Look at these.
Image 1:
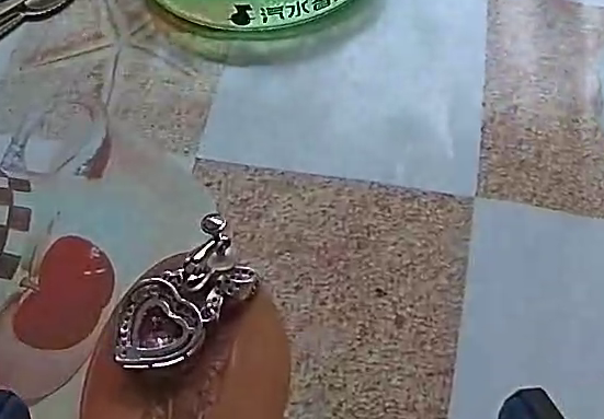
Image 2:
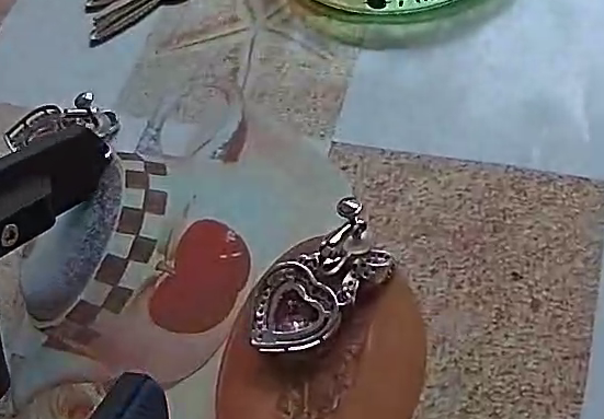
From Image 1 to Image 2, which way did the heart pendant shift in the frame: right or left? right
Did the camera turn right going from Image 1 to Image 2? no
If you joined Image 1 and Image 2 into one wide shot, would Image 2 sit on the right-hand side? no
